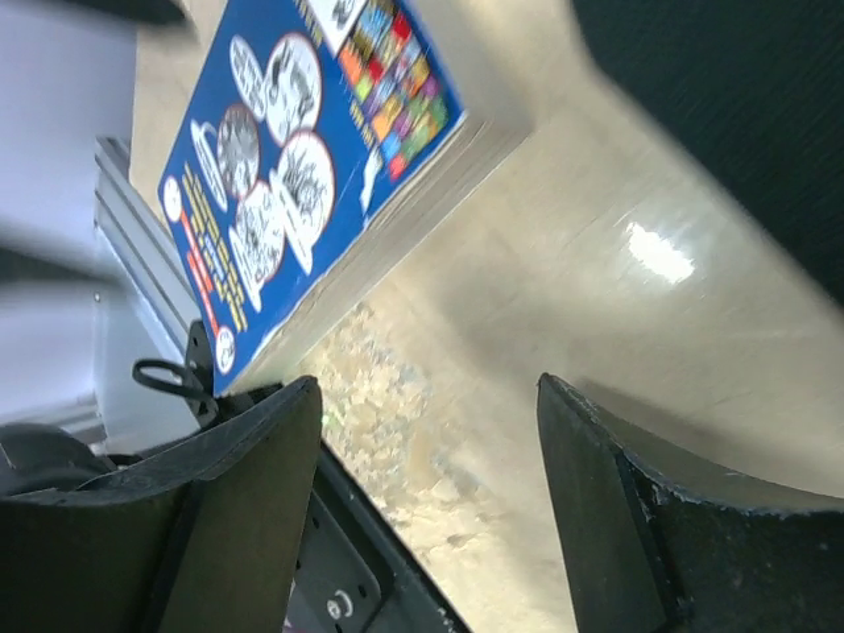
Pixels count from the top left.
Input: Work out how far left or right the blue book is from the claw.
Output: Left: 3.6 cm.
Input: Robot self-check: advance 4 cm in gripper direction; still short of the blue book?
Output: Yes.
